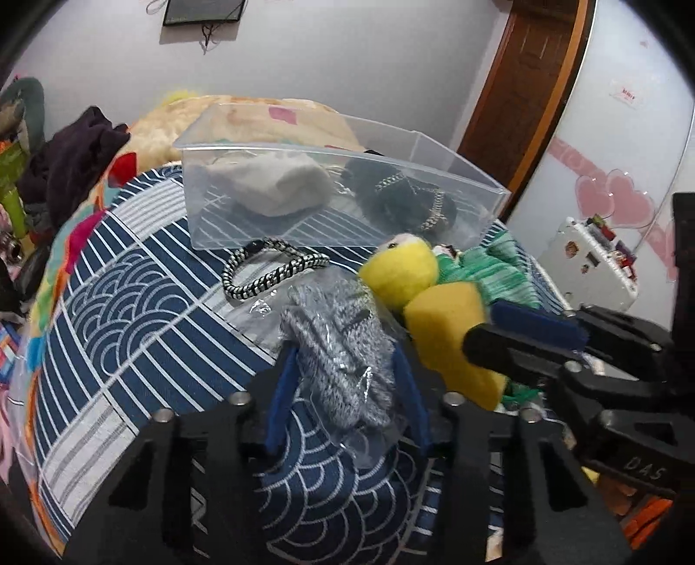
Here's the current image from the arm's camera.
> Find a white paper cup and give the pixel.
no white paper cup visible
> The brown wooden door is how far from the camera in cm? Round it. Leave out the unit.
127
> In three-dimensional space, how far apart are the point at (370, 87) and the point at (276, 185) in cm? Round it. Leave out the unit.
173
